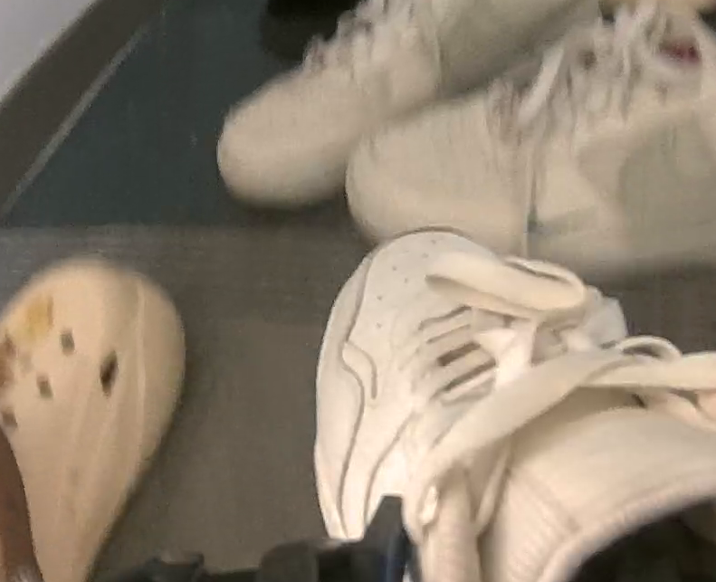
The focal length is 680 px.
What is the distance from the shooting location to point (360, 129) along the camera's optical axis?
0.365 metres

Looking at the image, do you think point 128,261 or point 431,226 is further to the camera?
point 128,261

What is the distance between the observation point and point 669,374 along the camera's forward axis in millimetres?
108

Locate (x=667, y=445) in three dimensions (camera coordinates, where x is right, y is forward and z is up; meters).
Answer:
(0.049, 0.096, -0.024)

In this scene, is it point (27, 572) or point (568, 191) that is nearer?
point (27, 572)

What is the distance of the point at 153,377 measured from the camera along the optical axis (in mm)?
296

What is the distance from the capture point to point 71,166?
491 mm

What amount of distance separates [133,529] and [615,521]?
253mm

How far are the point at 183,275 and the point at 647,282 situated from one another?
25.2 cm

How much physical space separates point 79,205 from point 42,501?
0.268 m

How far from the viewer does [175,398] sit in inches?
12.26

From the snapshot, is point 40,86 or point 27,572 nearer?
point 27,572

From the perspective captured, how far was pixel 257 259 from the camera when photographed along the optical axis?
374mm

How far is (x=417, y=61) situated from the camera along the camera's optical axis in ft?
1.186

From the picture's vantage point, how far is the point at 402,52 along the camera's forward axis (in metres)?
0.359

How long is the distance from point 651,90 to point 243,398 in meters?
0.230

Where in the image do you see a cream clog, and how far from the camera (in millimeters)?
(55,408), 256 millimeters

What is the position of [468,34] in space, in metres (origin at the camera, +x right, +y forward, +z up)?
(0.058, 0.362, 0.147)

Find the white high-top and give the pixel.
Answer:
[480, 390]
